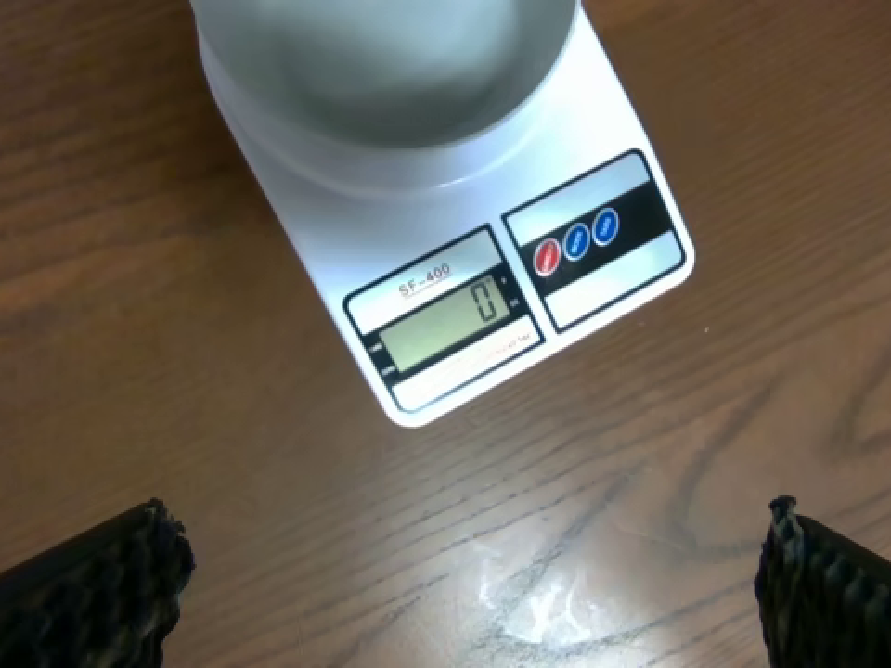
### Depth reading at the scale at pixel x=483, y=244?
24.7 cm from the camera.

